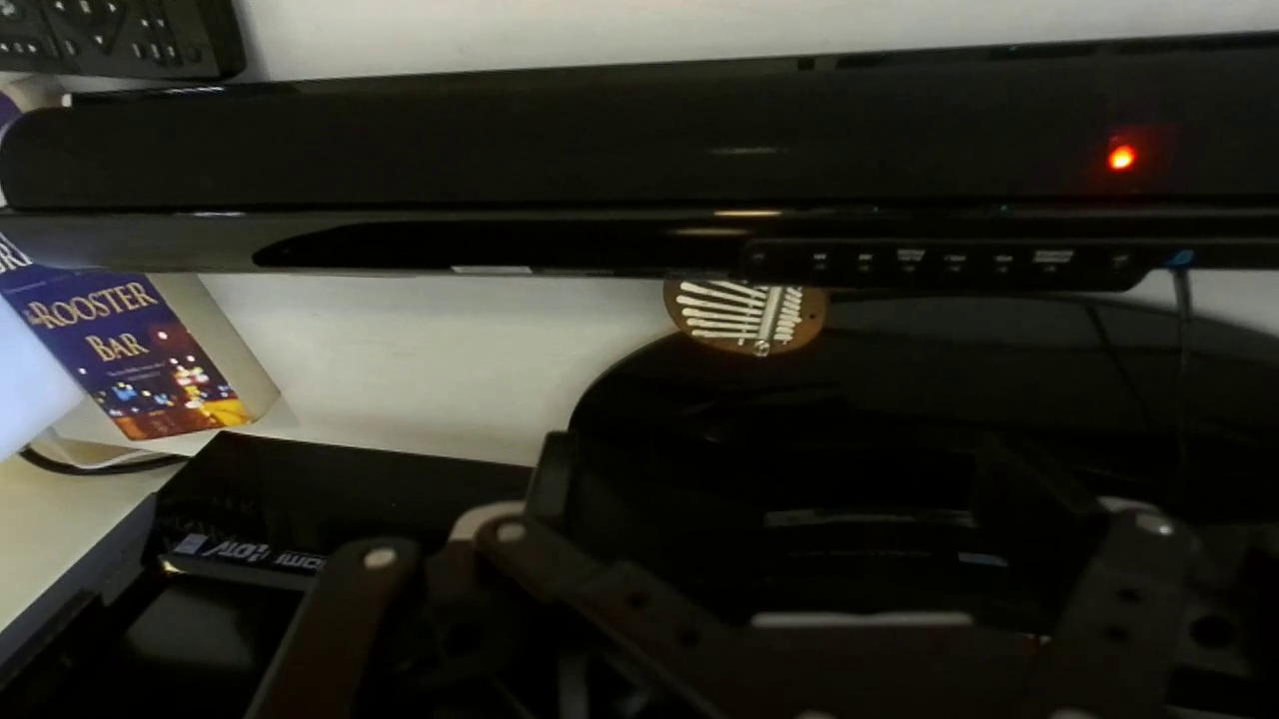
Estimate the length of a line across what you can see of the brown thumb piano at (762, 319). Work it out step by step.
Actual size ≈ 6.7 cm
Endpoints: (667, 311), (822, 325)
Size in pixels = √((822 - 667)² + (325 - 311)²) = 156 px
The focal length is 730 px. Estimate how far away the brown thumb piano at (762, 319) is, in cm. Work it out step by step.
Distance from the camera = focal length · actual size / size in pixels = 730 · 6.7 / 156 = 31.4 cm
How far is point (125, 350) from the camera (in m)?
0.395
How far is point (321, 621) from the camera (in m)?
0.093
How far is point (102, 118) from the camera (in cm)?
29.0
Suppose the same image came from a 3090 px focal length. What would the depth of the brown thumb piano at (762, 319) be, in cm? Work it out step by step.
Distance from the camera = focal length · actual size / size in pixels = 3090 · 6.7 / 156 = 132.7 cm
